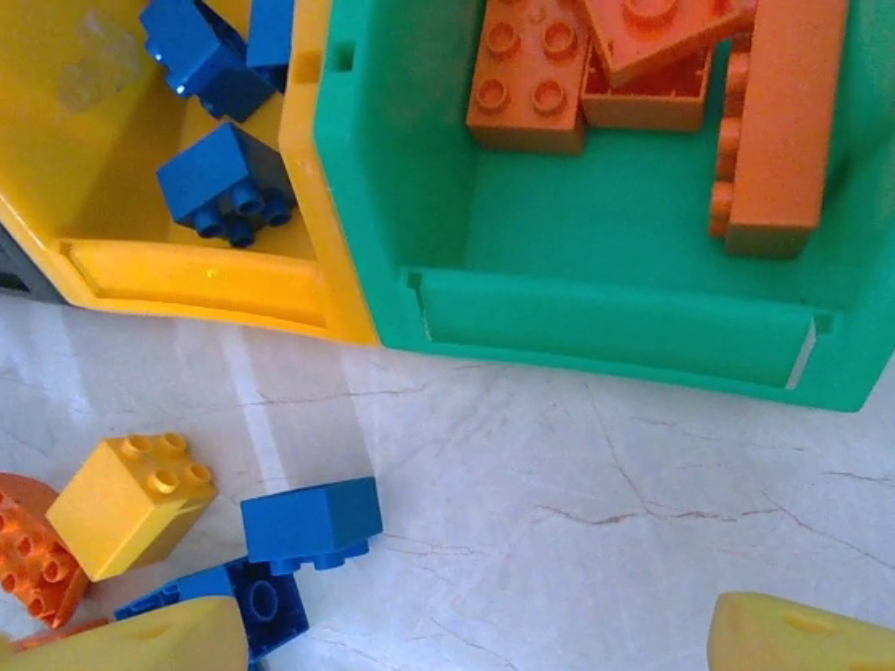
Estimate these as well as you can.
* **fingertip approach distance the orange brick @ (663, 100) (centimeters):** 11.3
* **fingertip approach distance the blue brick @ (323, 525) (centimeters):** 8.1
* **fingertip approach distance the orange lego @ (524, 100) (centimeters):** 12.6
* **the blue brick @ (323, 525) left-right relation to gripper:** left
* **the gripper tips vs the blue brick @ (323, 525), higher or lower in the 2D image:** lower
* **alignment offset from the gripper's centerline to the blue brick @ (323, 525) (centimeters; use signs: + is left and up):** (4.3, -4.5)
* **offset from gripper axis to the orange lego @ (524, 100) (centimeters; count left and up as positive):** (-1.5, 6.7)
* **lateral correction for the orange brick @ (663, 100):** right
